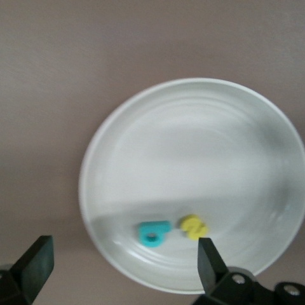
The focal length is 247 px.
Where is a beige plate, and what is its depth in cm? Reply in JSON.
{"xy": [193, 145], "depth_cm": 22.7}
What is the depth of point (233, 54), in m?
0.214
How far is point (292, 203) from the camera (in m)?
0.222
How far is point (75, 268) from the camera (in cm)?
25.8
